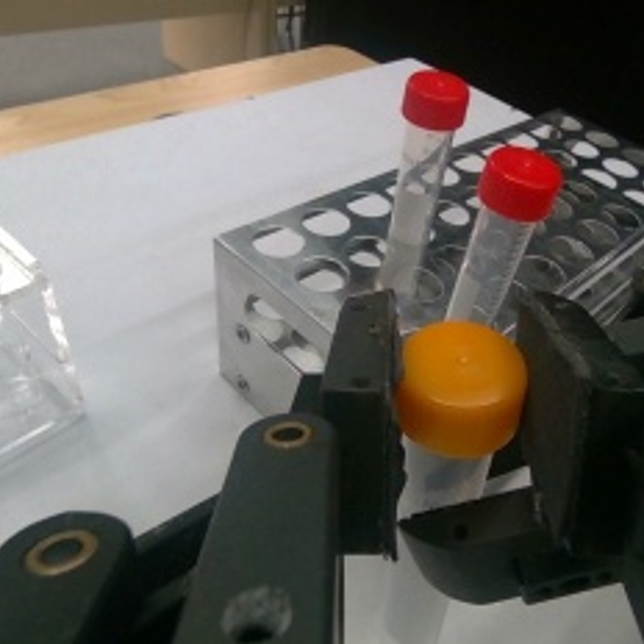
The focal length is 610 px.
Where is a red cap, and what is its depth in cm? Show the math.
Location: (431, 101)
Edge pixels: (403, 99), (467, 99)
Size in the image = 467 − 403 = 64 px
Physical size ≈ 2.0 cm
Distance from the camera = focal length × physical size ÷ size in the image = 610 × 2.0 ÷ 64 = 19.1 cm
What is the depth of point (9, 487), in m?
0.21
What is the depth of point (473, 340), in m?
0.10
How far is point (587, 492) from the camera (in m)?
0.08
